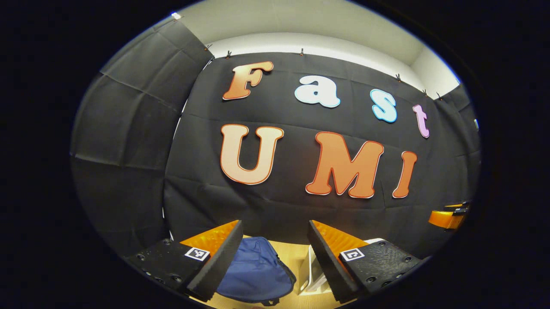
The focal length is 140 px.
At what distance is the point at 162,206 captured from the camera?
596 mm

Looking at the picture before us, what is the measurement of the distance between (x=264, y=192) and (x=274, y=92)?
55.7cm

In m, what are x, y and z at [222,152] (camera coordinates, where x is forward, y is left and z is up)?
(0.639, 0.253, 0.024)

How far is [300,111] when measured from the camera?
1.923 feet

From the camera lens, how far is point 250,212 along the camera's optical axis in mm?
677

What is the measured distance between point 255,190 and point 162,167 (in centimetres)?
56.0

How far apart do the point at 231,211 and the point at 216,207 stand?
0.306ft

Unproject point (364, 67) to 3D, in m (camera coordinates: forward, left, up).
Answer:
(0.521, -0.545, 0.617)

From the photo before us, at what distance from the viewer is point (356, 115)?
0.548 m

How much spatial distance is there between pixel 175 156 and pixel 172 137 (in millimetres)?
135

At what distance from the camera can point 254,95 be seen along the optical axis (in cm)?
62.1

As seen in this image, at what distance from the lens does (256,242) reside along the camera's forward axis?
48.0 cm

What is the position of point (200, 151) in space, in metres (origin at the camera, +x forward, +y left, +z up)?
(0.635, 0.375, 0.032)

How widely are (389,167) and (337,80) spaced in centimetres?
57.0

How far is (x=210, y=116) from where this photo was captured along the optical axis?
649 mm

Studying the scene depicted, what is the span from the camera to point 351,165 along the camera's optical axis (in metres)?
0.546

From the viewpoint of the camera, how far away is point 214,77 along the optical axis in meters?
0.681

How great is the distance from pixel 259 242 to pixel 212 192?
15.02 inches
